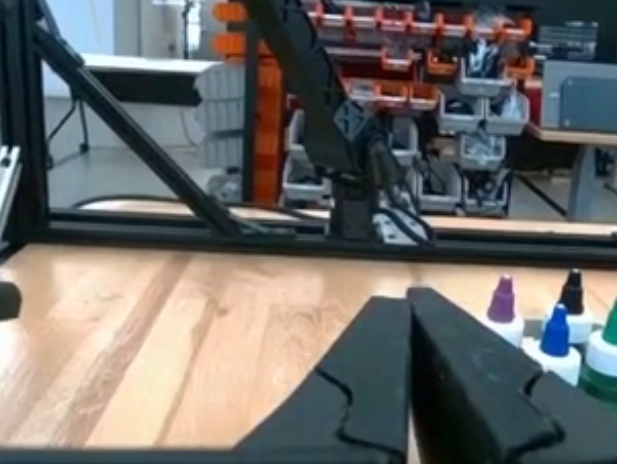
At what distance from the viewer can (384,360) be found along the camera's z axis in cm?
7.8

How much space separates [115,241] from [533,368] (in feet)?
2.323

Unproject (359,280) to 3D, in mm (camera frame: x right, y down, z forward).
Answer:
(53, 48, 680)

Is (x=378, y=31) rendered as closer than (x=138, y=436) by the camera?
No

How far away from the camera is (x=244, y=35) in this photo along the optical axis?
2626mm

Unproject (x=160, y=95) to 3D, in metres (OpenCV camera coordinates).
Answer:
(-0.799, -0.746, 3.616)

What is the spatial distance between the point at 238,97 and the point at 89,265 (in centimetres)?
212.4

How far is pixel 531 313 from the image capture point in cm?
61.4

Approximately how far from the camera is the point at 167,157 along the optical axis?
71.2cm

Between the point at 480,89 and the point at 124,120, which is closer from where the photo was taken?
the point at 124,120

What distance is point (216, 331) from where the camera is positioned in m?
0.559

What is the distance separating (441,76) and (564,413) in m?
2.247

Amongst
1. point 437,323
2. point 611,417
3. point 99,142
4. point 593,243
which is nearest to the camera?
point 611,417

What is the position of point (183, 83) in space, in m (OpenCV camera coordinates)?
(-0.674, -0.810, 3.598)

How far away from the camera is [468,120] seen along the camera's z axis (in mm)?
2182

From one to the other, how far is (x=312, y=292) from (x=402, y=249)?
140 millimetres

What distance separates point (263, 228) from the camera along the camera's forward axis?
2.452 feet

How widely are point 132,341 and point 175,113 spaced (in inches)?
130.78

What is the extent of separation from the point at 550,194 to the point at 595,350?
3325mm

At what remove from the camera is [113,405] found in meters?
0.454

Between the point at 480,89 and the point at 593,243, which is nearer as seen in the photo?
the point at 593,243

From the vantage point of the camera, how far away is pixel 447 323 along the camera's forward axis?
90mm

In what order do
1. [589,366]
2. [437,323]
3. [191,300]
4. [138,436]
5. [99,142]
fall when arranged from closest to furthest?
[437,323] → [589,366] → [138,436] → [191,300] → [99,142]
